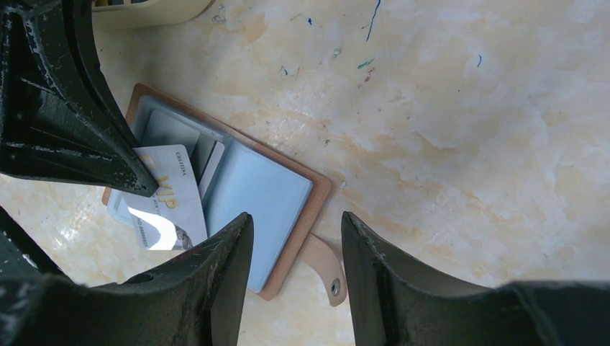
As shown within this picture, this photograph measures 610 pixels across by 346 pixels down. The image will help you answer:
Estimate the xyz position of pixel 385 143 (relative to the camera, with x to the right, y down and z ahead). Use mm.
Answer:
(51, -20, 199)

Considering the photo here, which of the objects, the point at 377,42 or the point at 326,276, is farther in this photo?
the point at 326,276

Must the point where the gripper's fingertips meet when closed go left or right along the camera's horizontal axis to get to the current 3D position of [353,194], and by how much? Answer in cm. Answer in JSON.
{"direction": "right", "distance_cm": 3.6}

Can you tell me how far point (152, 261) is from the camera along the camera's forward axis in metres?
0.258

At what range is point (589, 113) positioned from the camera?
17.2cm

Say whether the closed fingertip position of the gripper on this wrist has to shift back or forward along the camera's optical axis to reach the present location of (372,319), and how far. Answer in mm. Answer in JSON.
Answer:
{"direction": "back", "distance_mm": 64}

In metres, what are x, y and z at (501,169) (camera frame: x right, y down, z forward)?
(0.118, -0.004, 0.187)

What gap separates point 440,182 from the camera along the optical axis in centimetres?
19.6

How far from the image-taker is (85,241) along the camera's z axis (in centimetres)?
27.0

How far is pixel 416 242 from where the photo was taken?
0.206 m

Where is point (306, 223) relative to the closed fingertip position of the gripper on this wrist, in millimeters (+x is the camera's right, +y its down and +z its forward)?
(5, 12, 65)

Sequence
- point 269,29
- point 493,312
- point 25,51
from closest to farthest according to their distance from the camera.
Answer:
point 493,312
point 25,51
point 269,29

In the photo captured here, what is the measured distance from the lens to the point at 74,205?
0.266m

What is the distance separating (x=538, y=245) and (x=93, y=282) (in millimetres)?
351

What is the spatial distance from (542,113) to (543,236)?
0.075 meters

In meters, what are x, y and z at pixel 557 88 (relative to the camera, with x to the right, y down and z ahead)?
(0.142, -0.049, 0.173)

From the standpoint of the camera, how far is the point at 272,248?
0.715ft

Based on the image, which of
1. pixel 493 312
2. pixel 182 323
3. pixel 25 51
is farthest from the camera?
pixel 25 51

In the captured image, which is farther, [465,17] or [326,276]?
[326,276]

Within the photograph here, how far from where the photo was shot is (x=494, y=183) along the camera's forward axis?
18.9 centimetres

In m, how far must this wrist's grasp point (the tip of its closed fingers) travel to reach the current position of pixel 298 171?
0.066

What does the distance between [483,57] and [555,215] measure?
0.104 m

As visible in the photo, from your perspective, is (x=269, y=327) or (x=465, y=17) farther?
(x=269, y=327)

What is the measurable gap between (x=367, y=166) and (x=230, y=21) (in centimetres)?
13.3

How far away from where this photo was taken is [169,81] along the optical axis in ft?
0.735

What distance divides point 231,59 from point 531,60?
182 mm

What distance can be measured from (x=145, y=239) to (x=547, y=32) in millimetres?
289
